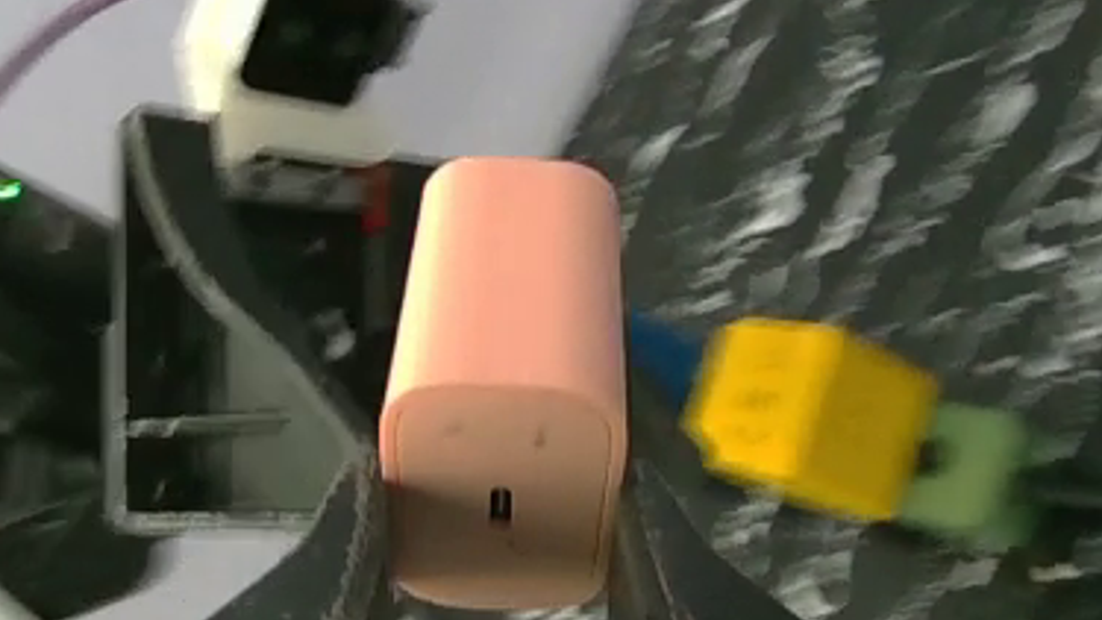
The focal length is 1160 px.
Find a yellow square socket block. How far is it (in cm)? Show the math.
Location: (803, 409)
Endpoints: (701, 375), (917, 451)
Apparent span = sqrt((917 - 701)^2 + (451 - 375)^2) = 229 px
Actual span: about 8.7 cm
Distance from the camera = focal length * actual span / apparent span = 1160 * 8.7 / 229 = 44.1 cm
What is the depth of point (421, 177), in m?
0.331
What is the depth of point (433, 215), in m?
0.145
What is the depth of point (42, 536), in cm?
38.2
